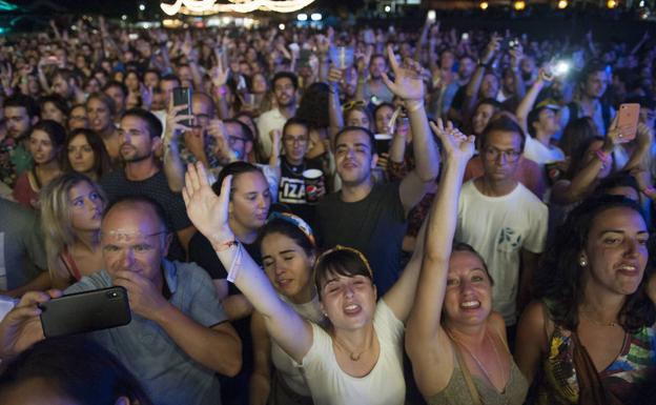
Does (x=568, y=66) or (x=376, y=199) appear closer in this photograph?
(x=376, y=199)

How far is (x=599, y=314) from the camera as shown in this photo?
2.00 m

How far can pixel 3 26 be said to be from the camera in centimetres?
1467

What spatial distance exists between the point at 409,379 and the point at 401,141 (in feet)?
5.50

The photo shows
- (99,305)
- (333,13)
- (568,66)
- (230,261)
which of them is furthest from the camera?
(333,13)

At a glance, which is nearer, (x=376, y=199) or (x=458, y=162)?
(x=458, y=162)

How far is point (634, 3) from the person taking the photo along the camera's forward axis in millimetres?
16844

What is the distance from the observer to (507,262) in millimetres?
2691

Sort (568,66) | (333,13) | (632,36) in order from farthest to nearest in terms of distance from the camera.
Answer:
(333,13), (632,36), (568,66)

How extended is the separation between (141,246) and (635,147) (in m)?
3.11

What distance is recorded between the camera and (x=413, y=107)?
2436 millimetres

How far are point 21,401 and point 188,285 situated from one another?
3.29ft

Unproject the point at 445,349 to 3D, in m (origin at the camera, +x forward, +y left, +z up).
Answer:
(1.79, -0.43, -0.54)

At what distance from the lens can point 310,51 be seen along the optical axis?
23.1ft

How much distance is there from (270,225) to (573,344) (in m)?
1.37

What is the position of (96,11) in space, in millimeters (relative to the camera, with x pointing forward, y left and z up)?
(10180, 4824, 3982)

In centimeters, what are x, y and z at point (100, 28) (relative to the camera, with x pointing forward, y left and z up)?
(1109, 516, 393)

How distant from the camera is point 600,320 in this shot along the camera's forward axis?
1992 millimetres

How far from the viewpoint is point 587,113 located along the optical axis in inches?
201

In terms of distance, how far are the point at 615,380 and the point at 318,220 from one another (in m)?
1.70

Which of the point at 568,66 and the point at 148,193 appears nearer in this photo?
the point at 148,193

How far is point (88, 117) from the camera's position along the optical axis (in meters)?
4.50

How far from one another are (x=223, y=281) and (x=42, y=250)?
1002 millimetres
